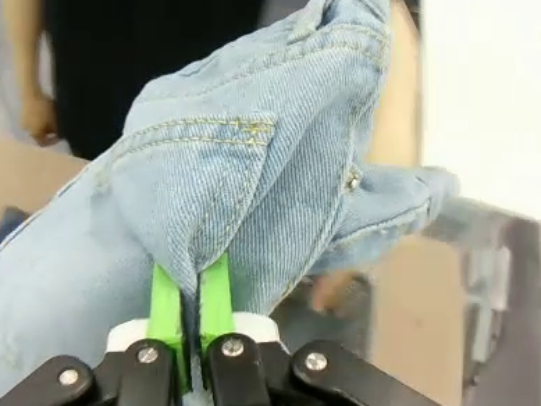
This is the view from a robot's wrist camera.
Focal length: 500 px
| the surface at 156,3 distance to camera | 59.1 cm. |
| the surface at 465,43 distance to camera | 103.6 cm. |
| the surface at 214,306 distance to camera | 11.9 cm. |
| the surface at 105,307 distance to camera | 14.5 cm. |
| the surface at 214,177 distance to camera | 13.0 cm. |
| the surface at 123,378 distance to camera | 9.4 cm. |
